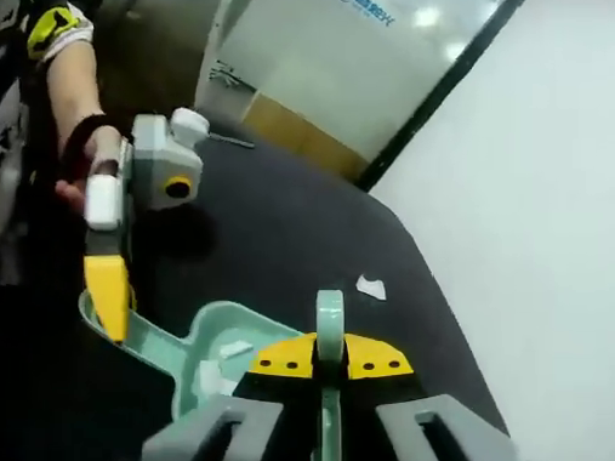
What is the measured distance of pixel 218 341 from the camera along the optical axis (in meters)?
0.198

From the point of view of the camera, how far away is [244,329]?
0.721ft

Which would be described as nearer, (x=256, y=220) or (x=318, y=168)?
(x=256, y=220)

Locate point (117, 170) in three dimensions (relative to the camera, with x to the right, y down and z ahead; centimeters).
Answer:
(-13.9, -4.0, 14.3)

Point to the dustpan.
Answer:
(197, 342)

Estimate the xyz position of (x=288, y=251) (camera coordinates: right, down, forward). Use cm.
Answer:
(-2.7, 2.9, 35.1)

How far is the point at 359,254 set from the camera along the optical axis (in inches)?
18.31

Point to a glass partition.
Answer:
[348, 33]

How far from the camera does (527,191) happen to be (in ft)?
1.388

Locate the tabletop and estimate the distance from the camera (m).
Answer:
(275, 227), 0.375 m

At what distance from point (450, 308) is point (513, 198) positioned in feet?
1.008

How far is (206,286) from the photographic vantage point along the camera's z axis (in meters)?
0.234

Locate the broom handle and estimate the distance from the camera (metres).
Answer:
(330, 318), 0.088 metres

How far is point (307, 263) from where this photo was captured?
354 millimetres

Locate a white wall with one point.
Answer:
[579,203]

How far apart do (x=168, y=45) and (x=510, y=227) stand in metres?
1.189

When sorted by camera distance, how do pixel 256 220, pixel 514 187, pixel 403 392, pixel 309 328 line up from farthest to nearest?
1. pixel 514 187
2. pixel 256 220
3. pixel 309 328
4. pixel 403 392

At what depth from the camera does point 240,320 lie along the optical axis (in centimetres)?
22.0

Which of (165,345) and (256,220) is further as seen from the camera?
(256,220)

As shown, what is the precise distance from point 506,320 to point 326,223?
0.430 m

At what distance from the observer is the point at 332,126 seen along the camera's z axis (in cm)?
91.2
